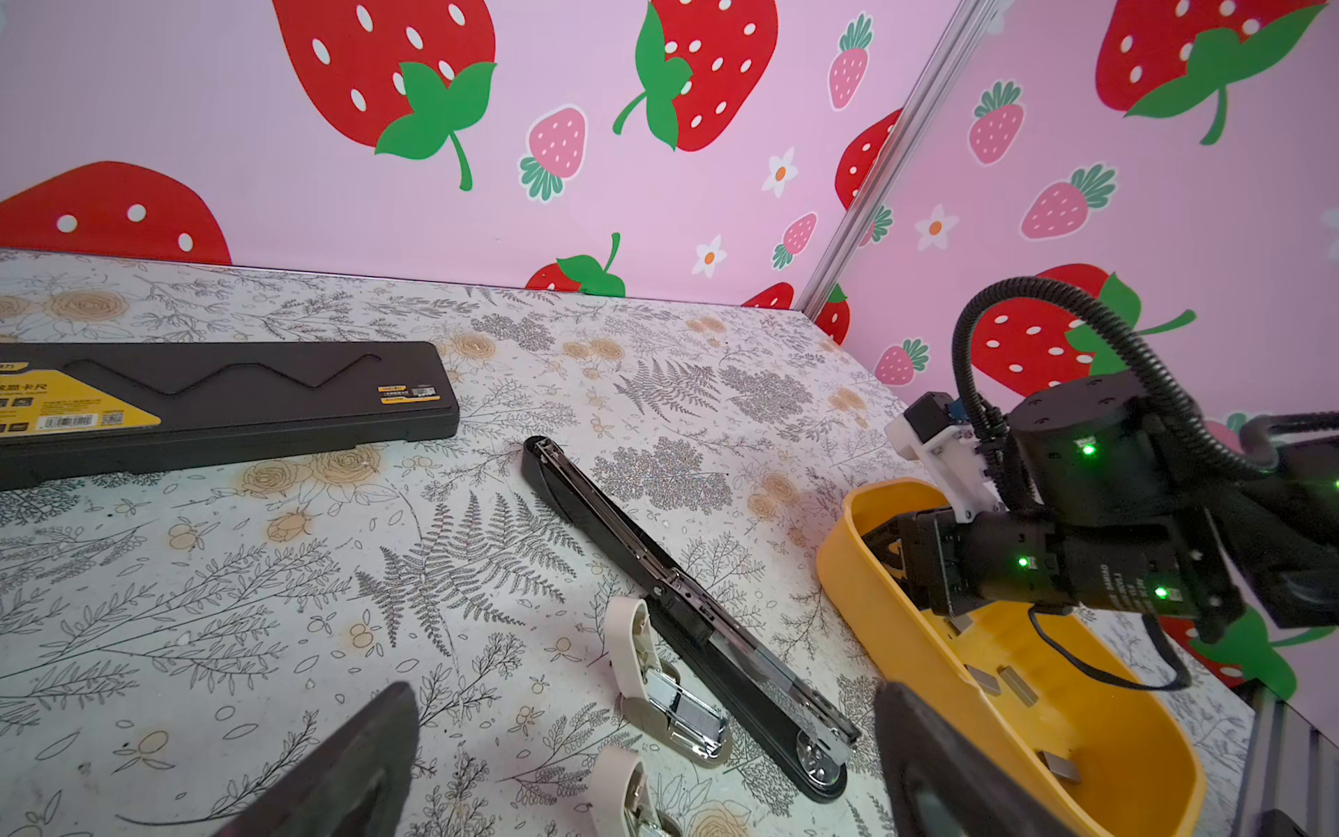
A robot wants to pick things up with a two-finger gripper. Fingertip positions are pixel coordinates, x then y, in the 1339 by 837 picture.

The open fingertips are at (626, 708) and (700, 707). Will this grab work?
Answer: No

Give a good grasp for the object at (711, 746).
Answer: [[644, 739], [676, 661]]

